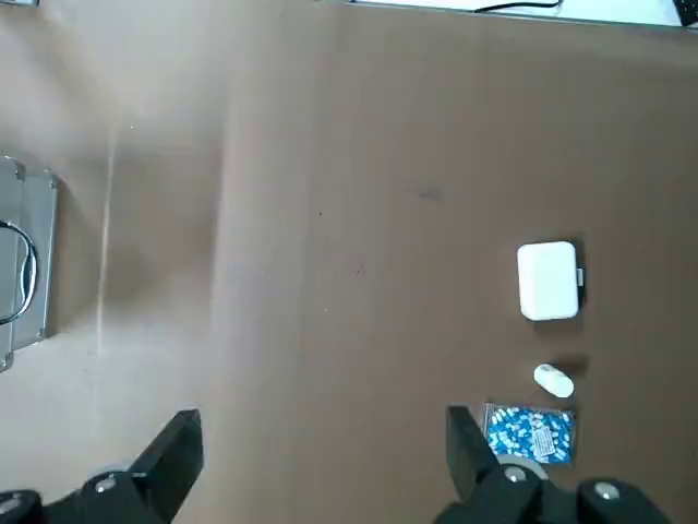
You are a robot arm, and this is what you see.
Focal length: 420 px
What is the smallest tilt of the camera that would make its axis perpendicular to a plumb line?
87°.
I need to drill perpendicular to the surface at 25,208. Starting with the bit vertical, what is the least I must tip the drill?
88°.
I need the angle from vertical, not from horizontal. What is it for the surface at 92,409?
90°.
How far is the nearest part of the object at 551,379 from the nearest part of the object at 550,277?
69 millimeters.
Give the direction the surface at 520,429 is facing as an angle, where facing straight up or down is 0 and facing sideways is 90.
4°.
